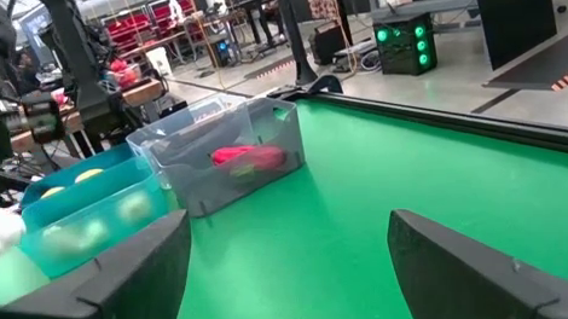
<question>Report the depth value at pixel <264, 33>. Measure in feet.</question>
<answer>15.1 feet</answer>
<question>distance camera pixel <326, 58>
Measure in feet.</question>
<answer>12.2 feet</answer>
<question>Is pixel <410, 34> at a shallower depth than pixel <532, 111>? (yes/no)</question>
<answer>no</answer>
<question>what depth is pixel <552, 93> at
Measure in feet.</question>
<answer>7.1 feet</answer>
